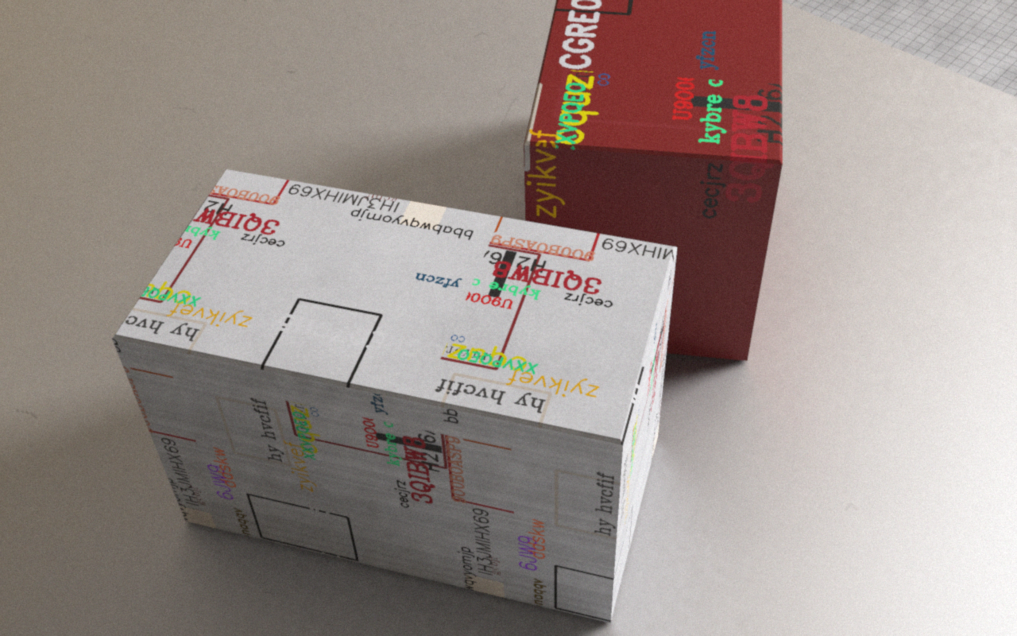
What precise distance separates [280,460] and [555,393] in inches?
2.96

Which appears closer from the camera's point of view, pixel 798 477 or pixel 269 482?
pixel 269 482

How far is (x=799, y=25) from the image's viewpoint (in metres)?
0.48

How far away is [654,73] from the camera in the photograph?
33.1 cm

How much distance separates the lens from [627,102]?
32.3 centimetres

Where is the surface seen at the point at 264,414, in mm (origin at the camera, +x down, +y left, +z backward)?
(22, 56, -278)

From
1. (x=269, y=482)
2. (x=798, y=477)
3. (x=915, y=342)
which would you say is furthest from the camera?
(x=915, y=342)

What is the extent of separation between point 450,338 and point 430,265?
0.02 metres

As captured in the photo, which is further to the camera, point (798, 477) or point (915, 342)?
point (915, 342)

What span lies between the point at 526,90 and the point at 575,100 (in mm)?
135

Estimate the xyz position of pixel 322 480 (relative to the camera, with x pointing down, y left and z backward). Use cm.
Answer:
(3.9, 4.5, -29.2)

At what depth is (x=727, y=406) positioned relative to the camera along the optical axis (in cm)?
35.0

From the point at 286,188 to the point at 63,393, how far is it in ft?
0.36

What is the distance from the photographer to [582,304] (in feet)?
0.90

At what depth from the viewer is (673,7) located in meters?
0.35

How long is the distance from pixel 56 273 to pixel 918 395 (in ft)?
0.90

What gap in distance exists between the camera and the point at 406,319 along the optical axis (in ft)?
0.90

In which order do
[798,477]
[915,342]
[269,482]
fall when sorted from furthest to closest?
[915,342], [798,477], [269,482]

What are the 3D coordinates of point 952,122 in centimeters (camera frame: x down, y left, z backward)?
(-7.0, -16.0, -43.5)

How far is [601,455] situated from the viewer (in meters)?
0.25

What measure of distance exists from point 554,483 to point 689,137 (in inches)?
4.00

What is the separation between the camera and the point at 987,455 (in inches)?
13.22
